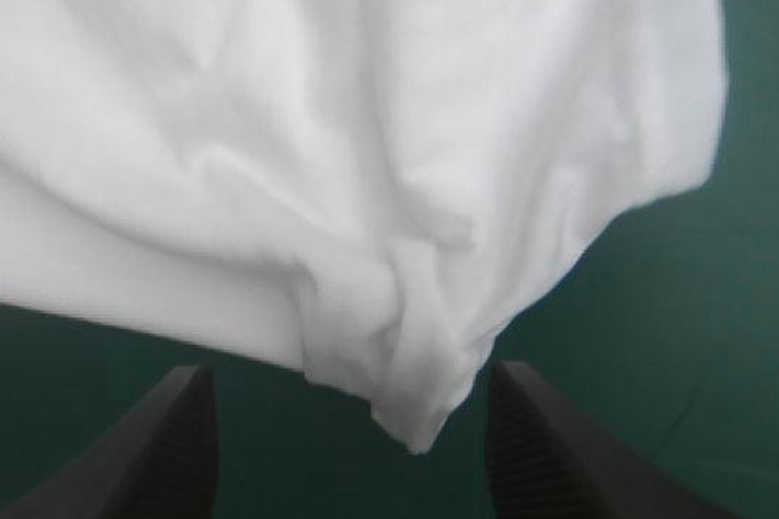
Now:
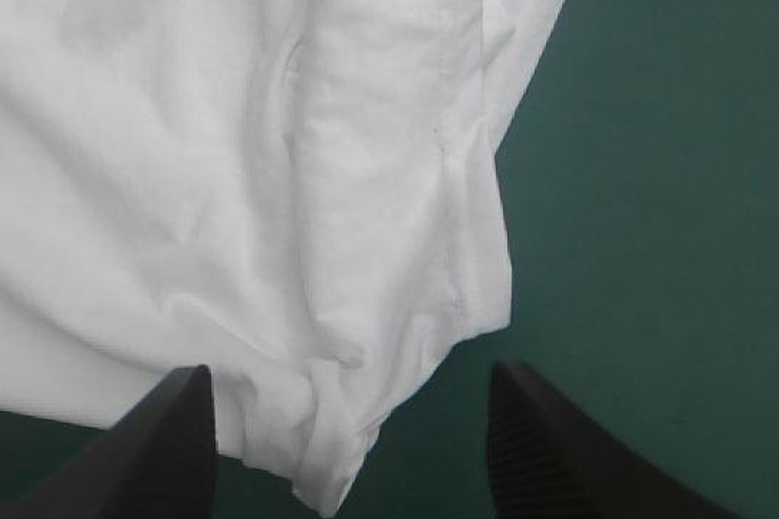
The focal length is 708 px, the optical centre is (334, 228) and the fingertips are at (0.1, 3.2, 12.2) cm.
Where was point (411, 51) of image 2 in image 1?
out of view
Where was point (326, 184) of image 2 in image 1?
out of view
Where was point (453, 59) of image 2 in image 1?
out of view
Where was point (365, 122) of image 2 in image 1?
out of view
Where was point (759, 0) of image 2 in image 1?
out of view
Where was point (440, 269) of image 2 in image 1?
[599, 92]
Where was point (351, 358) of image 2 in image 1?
[454, 238]
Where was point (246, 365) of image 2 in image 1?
[302, 249]
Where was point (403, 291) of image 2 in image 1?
[535, 131]
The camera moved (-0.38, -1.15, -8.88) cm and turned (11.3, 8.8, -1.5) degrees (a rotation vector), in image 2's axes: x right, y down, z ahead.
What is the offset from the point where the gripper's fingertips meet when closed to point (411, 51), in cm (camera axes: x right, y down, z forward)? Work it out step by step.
In image 1: out of view, so can't triangulate
Estimated depth ~ 26.8 cm
Right of the camera = (x - centre x) * depth / focal length = (411 - 334) * 26.8 / 708 = 2.9 cm
Down from the camera = (y - centre y) * depth / focal length = (51 - 228) * 26.8 / 708 = -6.7 cm
From the fingertips = (right, down, depth) - fingertips = (2.9, -6.7, 26.8) - (0.1, 3.2, 12.2) = (2.8, -9.9, 14.6) cm
Between the fingers? no
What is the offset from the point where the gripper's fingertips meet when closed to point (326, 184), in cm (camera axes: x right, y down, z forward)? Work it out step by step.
In image 1: out of view, so can't triangulate
Estimated depth ~ 26.6 cm
Right of the camera = (x - centre x) * depth / focal length = (326 - 334) * 26.6 / 708 = -0.3 cm
Down from the camera = (y - centre y) * depth / focal length = (184 - 228) * 26.6 / 708 = -1.7 cm
From the fingertips = (right, down, depth) - fingertips = (-0.3, -1.7, 26.6) - (0.1, 3.2, 12.2) = (-0.4, -4.9, 14.4) cm
Between the fingers? no
